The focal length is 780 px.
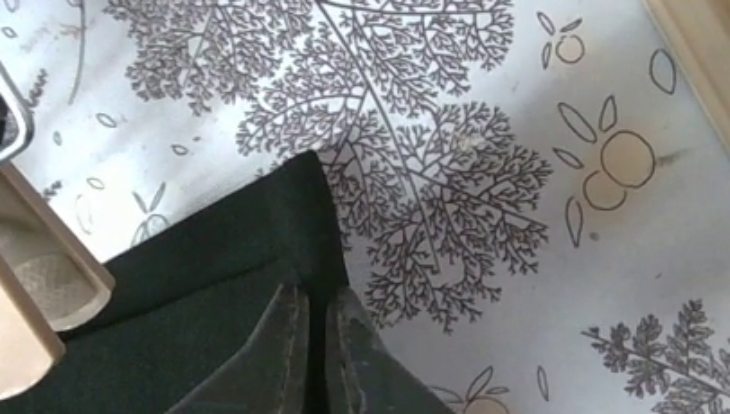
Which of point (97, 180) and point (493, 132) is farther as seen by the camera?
point (97, 180)

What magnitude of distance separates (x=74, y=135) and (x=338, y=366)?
11.6 centimetres

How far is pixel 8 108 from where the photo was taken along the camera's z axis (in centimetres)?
11.6

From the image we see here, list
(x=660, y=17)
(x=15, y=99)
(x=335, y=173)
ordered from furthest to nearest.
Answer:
(x=335, y=173) > (x=660, y=17) > (x=15, y=99)

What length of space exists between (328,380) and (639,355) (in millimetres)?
80

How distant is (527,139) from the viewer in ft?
0.52

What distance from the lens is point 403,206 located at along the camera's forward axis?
0.546 feet

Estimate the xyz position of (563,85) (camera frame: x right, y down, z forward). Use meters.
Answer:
(0.039, -0.024, 0.157)

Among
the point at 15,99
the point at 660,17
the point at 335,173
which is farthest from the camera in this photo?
the point at 335,173

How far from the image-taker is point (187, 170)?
180 millimetres

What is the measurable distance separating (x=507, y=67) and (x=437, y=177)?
0.03 m

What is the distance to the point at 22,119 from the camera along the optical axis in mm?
115

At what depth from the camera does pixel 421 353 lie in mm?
166

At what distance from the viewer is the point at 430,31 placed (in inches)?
6.47

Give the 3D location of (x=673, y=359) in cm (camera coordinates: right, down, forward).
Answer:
(5.9, 2.9, 15.3)

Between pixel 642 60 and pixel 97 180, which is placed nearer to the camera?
pixel 642 60

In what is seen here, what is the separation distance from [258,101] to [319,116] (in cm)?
1.5

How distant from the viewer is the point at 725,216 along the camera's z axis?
150 millimetres

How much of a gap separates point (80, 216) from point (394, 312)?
82 millimetres

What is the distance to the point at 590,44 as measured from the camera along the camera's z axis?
0.512 feet

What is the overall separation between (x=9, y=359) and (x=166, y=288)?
61 millimetres

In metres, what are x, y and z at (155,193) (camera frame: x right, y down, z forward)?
(-0.050, -0.003, 0.182)

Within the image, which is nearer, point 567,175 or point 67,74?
point 567,175
